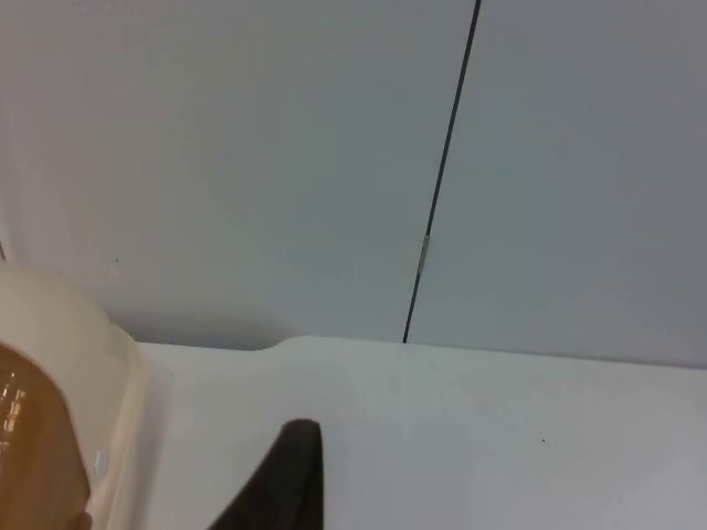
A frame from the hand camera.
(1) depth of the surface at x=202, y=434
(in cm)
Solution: 61.1 centimetres
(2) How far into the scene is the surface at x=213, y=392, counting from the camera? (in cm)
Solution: 65.1 centimetres
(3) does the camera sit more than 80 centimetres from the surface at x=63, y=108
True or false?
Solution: False
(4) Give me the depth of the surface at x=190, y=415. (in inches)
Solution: 24.6 inches
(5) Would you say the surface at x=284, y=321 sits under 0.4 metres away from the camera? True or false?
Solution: False
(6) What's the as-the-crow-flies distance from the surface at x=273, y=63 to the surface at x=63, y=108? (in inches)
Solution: 7.0 inches
